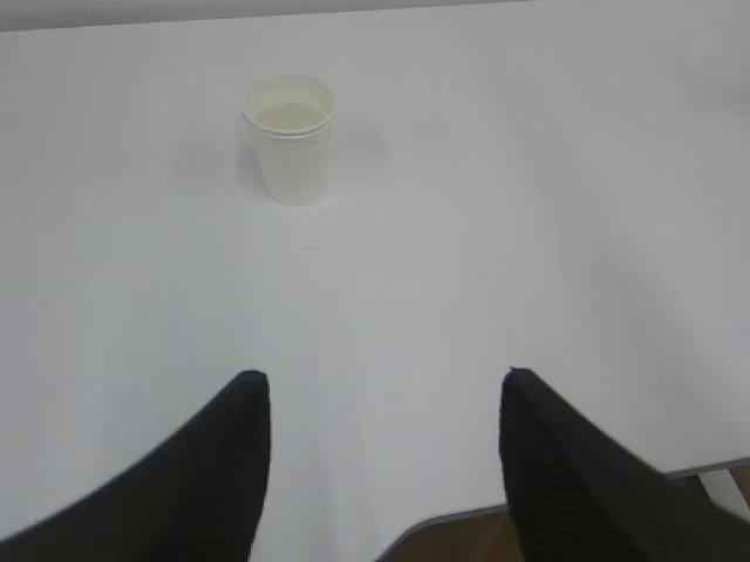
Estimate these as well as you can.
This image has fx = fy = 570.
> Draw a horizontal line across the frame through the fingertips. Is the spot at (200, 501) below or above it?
Below
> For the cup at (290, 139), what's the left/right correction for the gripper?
6.5 centimeters left
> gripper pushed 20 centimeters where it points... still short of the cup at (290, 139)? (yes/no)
Yes
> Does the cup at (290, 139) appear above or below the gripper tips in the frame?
Above
